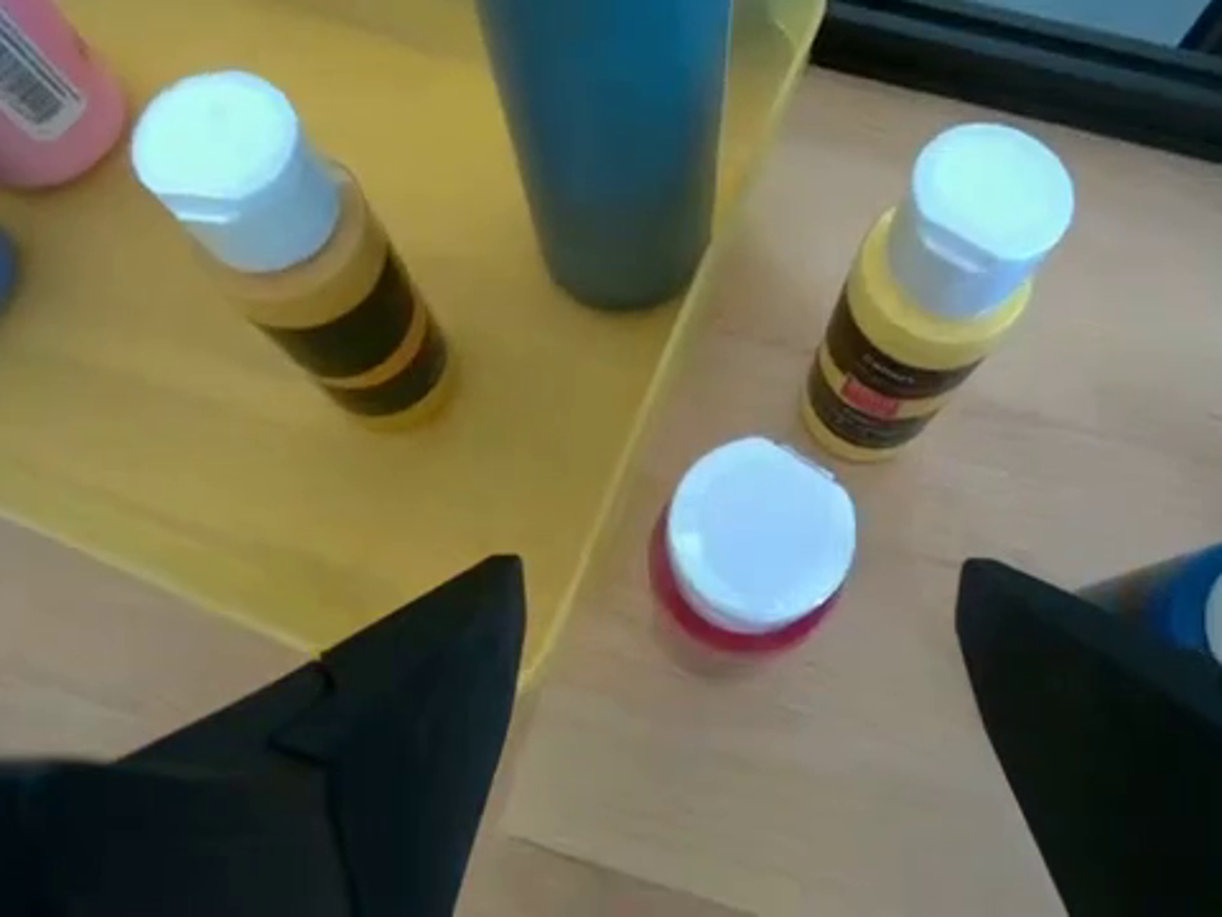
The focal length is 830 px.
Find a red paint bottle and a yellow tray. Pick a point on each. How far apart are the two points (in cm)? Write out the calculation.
Red paint bottle: pixel (754, 541), depth ≈ 11.8 cm
Yellow tray: pixel (171, 485), depth ≈ 22.1 cm
Offset across the image ≈ 14.6 cm
Depth offset = 22.1 - 11.8 = 10.3 cm
Straight-line distance = √(offset across the image² + depth offset²) = √(14.6² + 10.3²) = 17.9 cm
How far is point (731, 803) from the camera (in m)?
0.198
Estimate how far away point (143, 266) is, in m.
0.240
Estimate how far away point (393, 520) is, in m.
0.219
